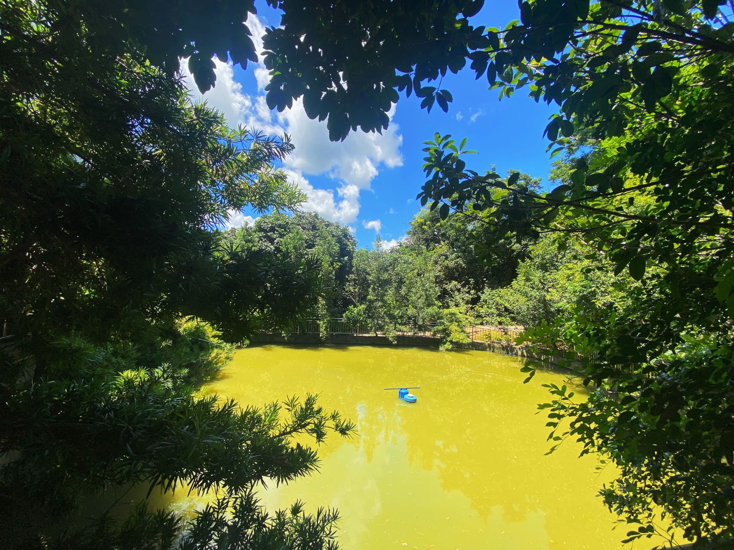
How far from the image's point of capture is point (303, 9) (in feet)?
2.81

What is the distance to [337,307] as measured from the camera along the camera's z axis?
39.1ft

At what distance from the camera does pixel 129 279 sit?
79 centimetres

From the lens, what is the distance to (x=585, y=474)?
143 inches

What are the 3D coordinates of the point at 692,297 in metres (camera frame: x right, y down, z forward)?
(0.91, 0.06, 0.83)

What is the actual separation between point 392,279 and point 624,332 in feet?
34.4

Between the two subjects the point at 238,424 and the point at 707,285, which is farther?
the point at 238,424

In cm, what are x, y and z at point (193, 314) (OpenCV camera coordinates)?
(-59, 13, 101)

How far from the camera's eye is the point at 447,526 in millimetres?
2830

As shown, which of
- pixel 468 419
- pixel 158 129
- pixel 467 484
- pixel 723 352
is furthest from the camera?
pixel 468 419

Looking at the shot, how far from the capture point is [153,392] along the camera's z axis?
1.21 meters

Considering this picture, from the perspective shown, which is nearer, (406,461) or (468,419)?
(406,461)

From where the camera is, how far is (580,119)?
967 millimetres

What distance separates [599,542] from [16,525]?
155 inches

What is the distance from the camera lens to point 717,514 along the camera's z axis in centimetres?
86

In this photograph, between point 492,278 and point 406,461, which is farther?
point 492,278

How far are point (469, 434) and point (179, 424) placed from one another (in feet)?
15.2

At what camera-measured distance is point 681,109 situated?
3.28 ft

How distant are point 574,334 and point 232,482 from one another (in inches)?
51.6

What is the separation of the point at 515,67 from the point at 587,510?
13.4 feet

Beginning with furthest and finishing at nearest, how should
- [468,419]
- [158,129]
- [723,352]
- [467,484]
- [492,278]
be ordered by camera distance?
[492,278]
[468,419]
[467,484]
[158,129]
[723,352]

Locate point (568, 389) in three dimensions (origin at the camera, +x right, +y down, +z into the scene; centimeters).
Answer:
(480, 275, 715)

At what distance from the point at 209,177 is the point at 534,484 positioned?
4423 millimetres
